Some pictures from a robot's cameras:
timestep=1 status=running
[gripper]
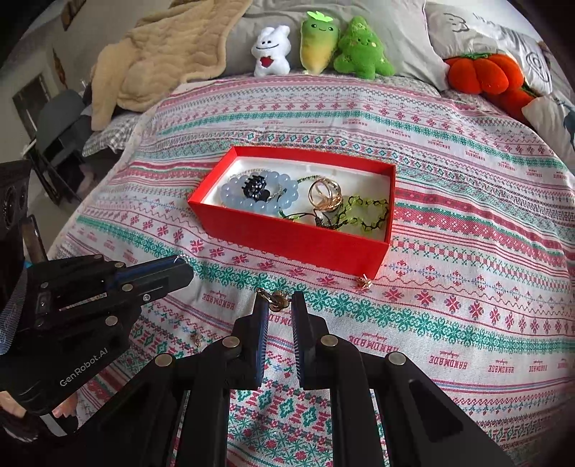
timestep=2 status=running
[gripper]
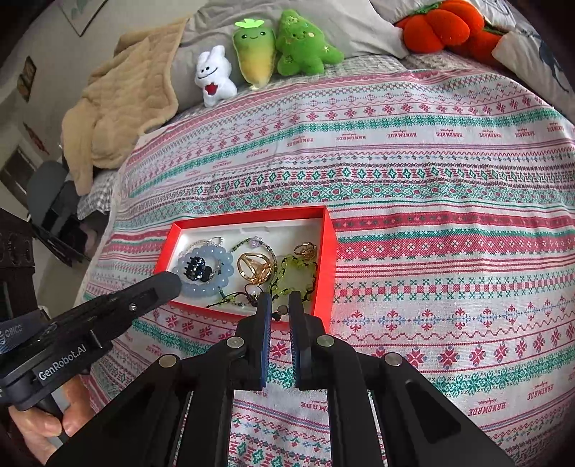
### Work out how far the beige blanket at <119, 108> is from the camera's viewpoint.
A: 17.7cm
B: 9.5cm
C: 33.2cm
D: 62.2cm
D: 62.2cm

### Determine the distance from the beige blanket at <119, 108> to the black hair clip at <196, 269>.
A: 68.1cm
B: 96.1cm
B: 96.1cm

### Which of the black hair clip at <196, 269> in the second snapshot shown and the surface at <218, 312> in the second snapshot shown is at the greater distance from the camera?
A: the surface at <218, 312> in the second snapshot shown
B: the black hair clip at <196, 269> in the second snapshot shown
B: the black hair clip at <196, 269> in the second snapshot shown

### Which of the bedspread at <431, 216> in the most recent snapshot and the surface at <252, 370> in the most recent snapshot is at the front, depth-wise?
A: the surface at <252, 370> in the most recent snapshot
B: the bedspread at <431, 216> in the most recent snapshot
A: the surface at <252, 370> in the most recent snapshot

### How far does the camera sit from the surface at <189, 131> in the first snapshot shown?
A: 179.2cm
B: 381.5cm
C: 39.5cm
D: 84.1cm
C: 39.5cm

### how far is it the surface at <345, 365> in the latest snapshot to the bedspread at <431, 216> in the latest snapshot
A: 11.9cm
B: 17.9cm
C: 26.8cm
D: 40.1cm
B: 17.9cm

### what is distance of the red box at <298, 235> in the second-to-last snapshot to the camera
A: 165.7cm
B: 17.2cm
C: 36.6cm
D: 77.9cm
B: 17.2cm

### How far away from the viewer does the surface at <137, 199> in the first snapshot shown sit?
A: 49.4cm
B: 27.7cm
B: 27.7cm

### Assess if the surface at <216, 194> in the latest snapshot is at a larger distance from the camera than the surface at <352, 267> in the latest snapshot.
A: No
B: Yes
B: Yes

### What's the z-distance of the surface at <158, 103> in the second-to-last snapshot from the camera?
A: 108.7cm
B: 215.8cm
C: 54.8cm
C: 54.8cm

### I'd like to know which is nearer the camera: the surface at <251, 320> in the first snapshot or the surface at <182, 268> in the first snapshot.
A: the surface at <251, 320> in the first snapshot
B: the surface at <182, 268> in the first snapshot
A: the surface at <251, 320> in the first snapshot

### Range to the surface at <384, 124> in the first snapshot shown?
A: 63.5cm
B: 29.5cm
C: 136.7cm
B: 29.5cm

